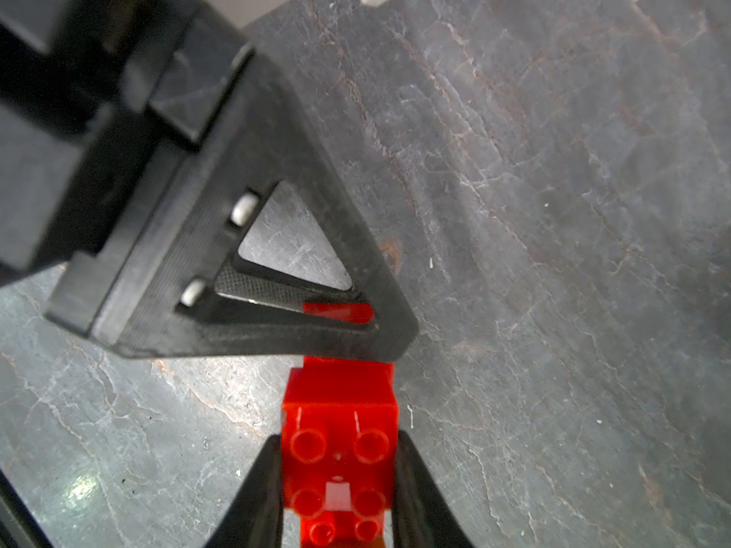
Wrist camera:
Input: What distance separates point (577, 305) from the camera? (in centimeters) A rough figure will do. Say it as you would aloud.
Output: twenty centimetres
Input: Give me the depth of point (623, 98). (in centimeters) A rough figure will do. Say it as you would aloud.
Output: eighteen centimetres
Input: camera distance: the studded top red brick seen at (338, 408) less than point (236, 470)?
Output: yes
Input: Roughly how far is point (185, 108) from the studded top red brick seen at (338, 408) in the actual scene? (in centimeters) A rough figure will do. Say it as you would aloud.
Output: seven centimetres
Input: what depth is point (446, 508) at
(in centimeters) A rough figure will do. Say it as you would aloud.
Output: seven centimetres
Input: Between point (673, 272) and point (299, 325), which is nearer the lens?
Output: point (299, 325)
